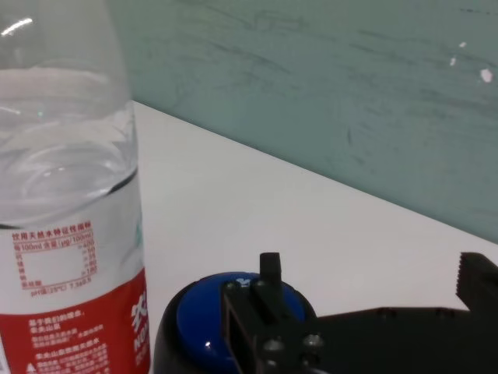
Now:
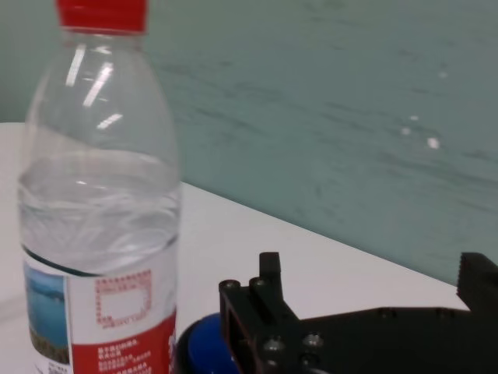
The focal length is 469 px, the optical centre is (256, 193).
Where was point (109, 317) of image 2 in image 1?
[38, 282]
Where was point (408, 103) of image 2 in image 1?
[457, 27]
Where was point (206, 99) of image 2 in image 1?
[223, 32]
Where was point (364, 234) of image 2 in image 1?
[398, 186]
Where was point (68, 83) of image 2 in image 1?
out of view
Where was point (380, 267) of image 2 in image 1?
[414, 224]
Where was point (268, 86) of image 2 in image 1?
[292, 13]
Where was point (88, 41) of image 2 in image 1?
out of view
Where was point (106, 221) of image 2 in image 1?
[18, 154]
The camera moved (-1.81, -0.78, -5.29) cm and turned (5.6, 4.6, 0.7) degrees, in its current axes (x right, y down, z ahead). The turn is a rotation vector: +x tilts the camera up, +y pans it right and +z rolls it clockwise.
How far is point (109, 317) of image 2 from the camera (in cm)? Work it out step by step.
In image 1: (38, 282)
Lens distortion: small
Without the rotation = (38, 282) rotated by (-5.6, -4.6, -0.7) degrees = (-14, 339)
Shift in x = -14 - 109 = -123 px
Pixels from centre = -14 - 256 = -270 px
Depth = (focal length * move right - pixels from centre * move ahead) / shift = (469 * (-1.81) - (-270) * (-5.29)) / (-123) = (-848.89 - 1428.3) / (-123) = -2277.19 / (-123) = 18.5 cm
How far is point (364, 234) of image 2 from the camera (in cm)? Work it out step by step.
In image 1: (398, 186)
Lens distortion: small
Without the rotation = (398, 186) rotated by (-5.6, -4.6, -0.7) degrees = (358, 230)
Shift in x = 358 - 364 = -6 px, too small to triangulate
Depth ≈ 48.0 cm
